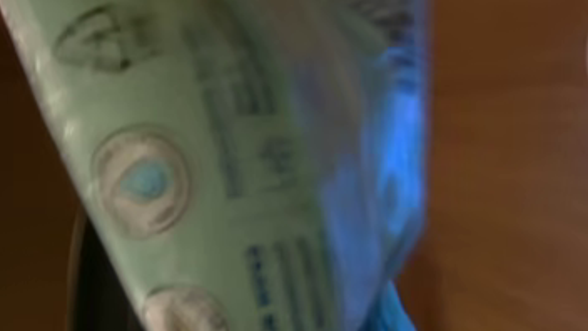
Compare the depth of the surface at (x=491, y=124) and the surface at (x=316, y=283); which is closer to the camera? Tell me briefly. The surface at (x=316, y=283).
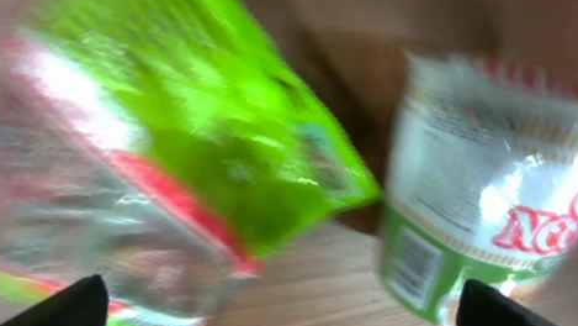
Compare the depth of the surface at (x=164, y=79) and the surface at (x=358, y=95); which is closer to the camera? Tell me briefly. The surface at (x=164, y=79).
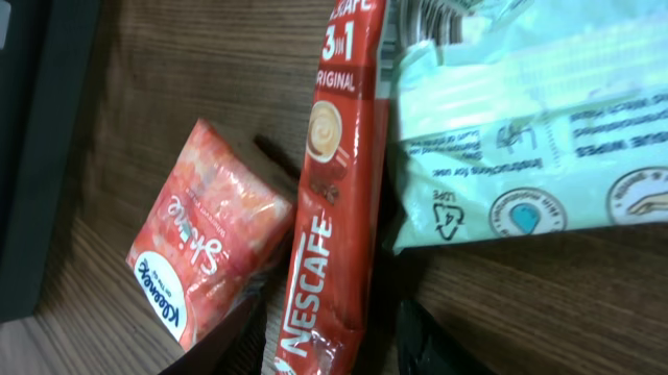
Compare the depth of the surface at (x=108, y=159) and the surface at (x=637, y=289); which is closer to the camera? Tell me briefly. The surface at (x=637, y=289).
